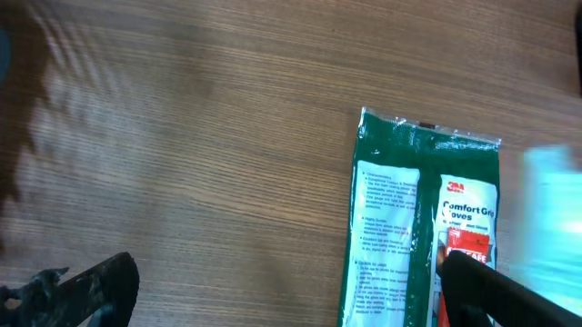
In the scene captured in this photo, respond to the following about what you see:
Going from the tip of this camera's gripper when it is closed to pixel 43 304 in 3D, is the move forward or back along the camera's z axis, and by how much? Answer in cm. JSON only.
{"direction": "back", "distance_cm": 3.2}

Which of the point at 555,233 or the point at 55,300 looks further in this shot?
the point at 555,233

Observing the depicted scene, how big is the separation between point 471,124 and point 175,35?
26.8 centimetres

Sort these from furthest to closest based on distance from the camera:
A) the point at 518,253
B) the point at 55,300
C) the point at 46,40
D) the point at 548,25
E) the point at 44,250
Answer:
the point at 548,25 > the point at 518,253 > the point at 46,40 > the point at 44,250 > the point at 55,300

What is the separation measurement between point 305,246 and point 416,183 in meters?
0.103

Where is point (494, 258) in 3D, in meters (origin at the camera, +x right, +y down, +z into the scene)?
(0.166, 0.078, 0.240)

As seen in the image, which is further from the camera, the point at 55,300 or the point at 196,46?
the point at 196,46

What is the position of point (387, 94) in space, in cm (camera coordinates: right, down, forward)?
(8.3, -6.1, 25.8)

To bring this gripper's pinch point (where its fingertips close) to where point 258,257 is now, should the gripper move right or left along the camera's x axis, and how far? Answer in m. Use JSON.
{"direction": "left", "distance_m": 0.025}

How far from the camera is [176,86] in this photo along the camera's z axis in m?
0.234

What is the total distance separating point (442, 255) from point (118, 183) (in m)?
0.254

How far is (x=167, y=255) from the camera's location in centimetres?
21.6

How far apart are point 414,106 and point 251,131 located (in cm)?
14.4

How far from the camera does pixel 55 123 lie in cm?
21.7

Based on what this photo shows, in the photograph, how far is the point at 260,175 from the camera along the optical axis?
0.764 ft

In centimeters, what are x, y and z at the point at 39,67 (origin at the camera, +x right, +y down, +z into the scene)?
(-19.2, -7.3, 22.2)

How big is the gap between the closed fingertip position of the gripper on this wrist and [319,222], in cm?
14.1

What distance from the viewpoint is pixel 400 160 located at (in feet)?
0.795

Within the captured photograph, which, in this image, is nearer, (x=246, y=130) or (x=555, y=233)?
(x=246, y=130)

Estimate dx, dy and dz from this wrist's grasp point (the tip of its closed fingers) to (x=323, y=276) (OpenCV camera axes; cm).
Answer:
(2.5, 5.4, 13.3)

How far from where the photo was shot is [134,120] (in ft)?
0.740

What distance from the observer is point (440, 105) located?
26.4 cm

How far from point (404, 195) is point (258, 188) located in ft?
0.379

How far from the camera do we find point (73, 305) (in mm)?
68

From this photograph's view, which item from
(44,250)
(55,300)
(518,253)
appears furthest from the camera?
(518,253)

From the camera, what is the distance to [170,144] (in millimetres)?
227

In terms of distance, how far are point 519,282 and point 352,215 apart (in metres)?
0.163
